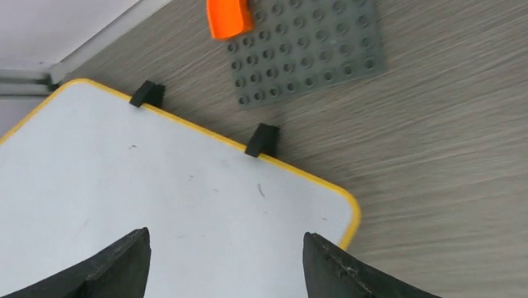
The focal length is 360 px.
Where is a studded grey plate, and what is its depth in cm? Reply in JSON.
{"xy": [308, 49], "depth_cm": 29.2}
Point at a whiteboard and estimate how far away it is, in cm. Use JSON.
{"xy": [105, 168], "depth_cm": 33.5}
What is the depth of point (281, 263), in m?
0.268
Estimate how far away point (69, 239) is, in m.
0.303
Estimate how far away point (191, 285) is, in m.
0.271
